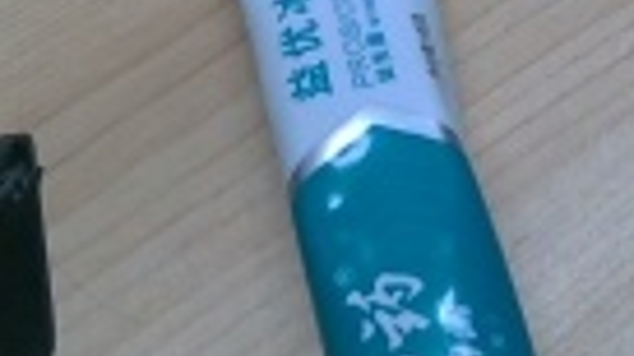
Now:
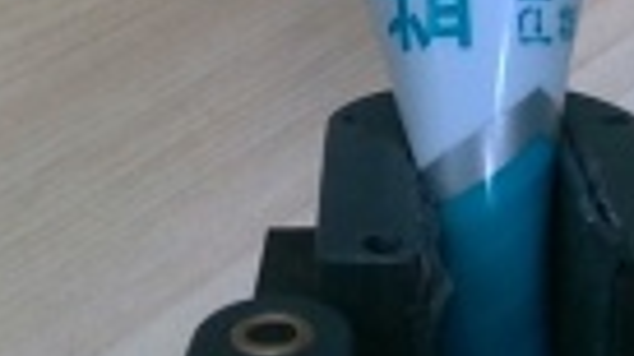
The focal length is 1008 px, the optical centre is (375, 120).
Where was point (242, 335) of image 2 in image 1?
on the gripper
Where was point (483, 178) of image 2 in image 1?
moved
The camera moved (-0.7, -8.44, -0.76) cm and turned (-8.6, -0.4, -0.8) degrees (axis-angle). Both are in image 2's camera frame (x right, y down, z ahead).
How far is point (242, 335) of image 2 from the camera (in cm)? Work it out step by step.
Same point in image 1: it moves with the camera, so can't triangulate
Estimated depth ≈ 6.9 cm
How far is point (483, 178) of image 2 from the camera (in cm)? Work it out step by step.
Same point in image 1: it moved, so can't triangulate
Estimated depth ≈ 8.6 cm
